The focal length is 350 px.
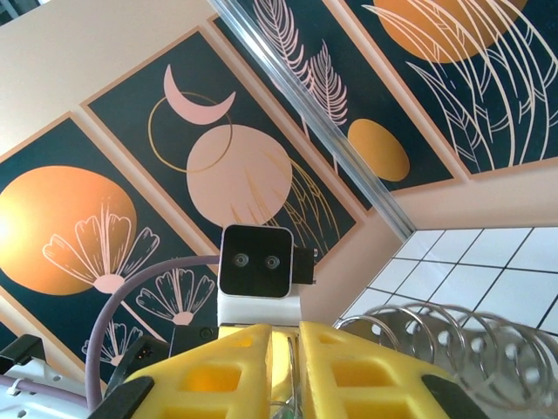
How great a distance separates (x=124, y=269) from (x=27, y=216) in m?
0.21

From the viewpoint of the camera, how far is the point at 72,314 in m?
0.69

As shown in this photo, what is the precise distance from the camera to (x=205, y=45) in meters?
0.81

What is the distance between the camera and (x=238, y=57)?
0.83 meters

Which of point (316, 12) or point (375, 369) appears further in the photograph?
point (316, 12)

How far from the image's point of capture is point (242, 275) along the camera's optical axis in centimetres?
19.8

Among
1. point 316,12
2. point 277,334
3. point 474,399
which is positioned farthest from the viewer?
point 316,12

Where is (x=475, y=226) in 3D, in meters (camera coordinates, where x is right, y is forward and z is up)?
(0.416, 0.723, -0.028)

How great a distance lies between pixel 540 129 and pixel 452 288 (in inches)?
11.39

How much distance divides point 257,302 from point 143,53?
0.75 metres

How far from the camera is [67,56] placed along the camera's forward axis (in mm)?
713

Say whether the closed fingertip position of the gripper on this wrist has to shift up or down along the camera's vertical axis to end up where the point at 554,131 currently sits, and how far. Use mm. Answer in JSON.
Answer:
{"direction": "up", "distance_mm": 150}

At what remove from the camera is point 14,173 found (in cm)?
67.0

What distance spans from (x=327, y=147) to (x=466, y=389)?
606 millimetres

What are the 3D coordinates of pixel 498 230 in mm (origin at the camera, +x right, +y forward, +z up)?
(416, 648, -32)

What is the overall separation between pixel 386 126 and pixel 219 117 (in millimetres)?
380

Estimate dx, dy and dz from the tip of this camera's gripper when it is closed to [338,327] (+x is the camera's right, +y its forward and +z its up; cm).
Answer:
(13.2, 67.8, -22.2)

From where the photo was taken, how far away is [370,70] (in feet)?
2.14

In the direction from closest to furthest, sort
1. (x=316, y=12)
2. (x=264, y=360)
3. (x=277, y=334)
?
(x=264, y=360) → (x=277, y=334) → (x=316, y=12)

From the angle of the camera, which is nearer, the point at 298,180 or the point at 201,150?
the point at 201,150

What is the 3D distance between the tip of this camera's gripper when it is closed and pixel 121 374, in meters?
0.18

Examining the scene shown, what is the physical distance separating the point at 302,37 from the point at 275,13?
83 millimetres

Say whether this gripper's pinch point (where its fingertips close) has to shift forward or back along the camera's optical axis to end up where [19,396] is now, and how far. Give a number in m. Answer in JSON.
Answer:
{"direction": "forward", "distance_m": 0.189}

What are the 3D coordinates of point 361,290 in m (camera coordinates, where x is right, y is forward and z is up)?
(0.205, 0.853, -0.191)

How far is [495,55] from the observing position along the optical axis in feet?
1.54

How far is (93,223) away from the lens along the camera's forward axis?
2.332 feet

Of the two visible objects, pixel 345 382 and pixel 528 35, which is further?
pixel 528 35
